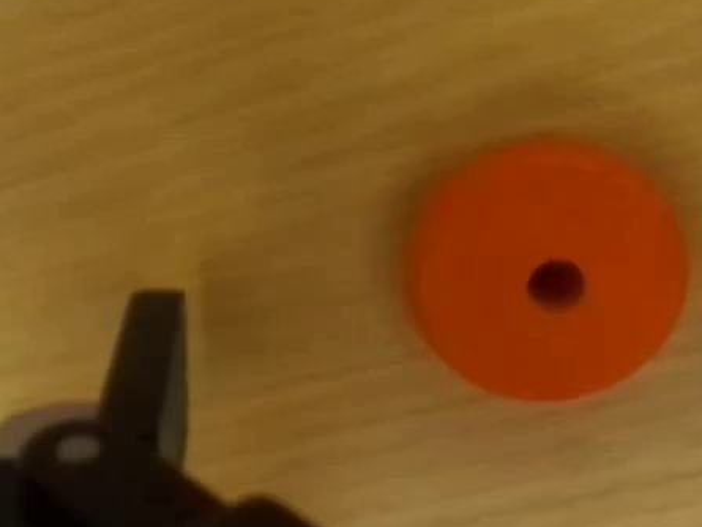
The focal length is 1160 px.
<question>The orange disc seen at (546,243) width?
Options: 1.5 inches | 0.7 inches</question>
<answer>1.5 inches</answer>
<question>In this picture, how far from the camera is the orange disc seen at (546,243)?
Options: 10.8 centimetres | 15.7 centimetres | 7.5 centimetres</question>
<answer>15.7 centimetres</answer>
